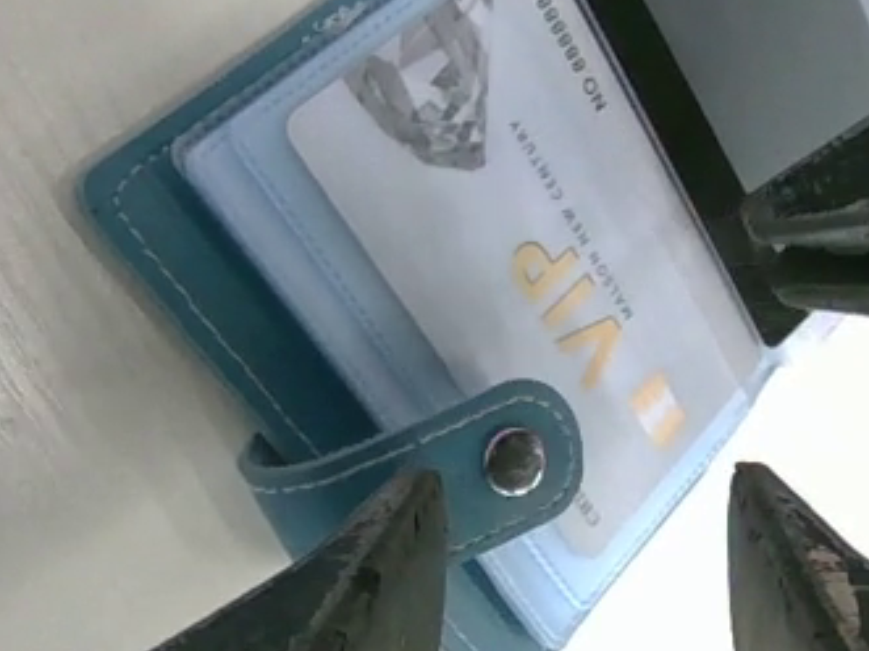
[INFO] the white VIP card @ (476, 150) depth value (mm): 168
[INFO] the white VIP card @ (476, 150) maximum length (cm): 8.3
